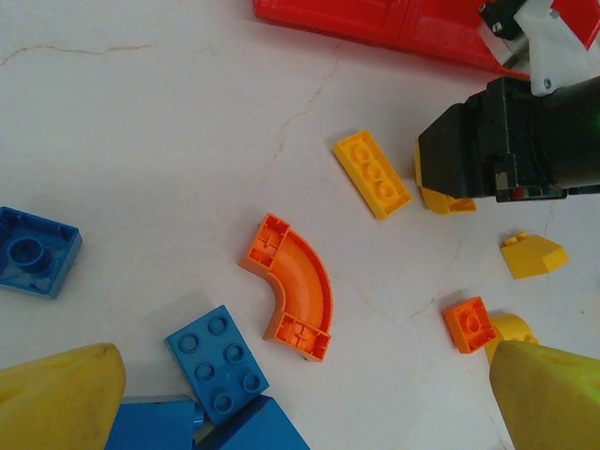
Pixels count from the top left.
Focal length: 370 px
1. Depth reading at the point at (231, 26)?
273 mm
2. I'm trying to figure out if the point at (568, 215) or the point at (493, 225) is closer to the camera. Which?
the point at (493, 225)
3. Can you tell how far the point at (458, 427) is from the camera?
243 mm
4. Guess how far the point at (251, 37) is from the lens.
278 mm
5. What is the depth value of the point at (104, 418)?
88 mm
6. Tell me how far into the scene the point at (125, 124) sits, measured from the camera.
217 mm
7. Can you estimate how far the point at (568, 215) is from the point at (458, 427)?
258 mm
